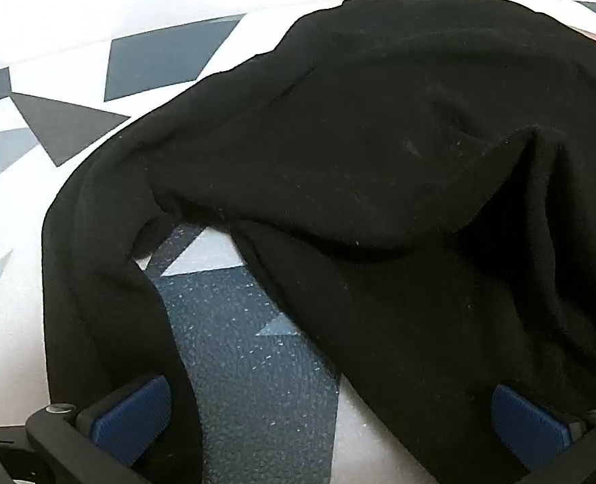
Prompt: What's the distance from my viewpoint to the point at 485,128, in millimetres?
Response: That's 230 mm.

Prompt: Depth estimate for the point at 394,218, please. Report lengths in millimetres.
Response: Around 185 mm.

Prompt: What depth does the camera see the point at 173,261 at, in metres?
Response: The camera is 0.195 m from the point at 173,261.

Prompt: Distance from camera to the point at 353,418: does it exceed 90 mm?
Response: Yes.

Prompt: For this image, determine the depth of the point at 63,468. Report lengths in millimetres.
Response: Looks like 75 mm.

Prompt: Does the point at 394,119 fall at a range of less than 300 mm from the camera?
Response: Yes.

